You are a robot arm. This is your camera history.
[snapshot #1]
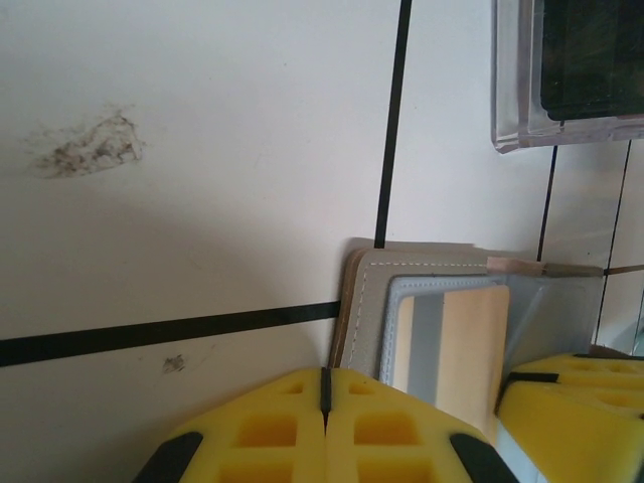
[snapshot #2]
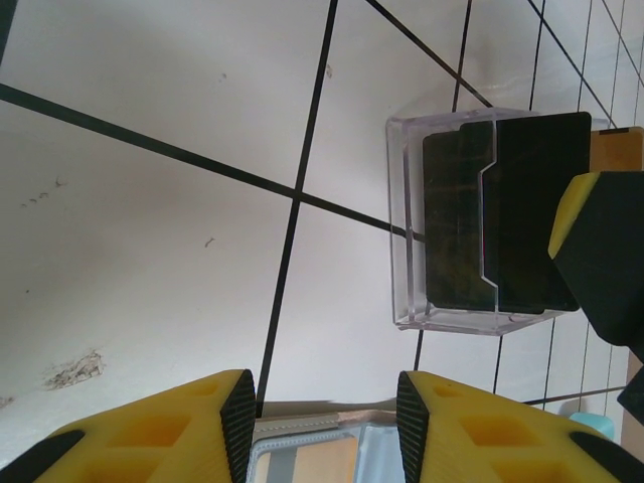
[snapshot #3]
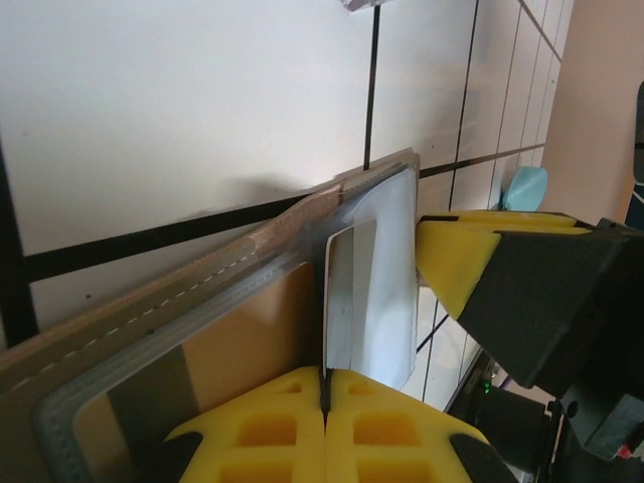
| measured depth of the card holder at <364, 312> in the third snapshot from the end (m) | 0.096 |
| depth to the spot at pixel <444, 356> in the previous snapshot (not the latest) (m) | 0.236 |
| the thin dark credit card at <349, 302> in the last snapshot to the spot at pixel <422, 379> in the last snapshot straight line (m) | 0.147 |
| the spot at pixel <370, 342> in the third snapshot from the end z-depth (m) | 0.099 |
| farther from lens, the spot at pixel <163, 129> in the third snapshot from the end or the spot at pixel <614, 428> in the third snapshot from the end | spot at pixel <614, 428> in the third snapshot from the end |
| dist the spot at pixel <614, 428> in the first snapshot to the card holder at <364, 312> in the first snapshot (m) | 0.076 |
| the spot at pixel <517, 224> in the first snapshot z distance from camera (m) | 0.149 |
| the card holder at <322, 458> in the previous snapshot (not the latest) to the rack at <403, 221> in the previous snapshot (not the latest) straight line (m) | 0.117 |
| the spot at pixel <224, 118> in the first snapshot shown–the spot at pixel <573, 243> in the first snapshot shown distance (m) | 0.182 |
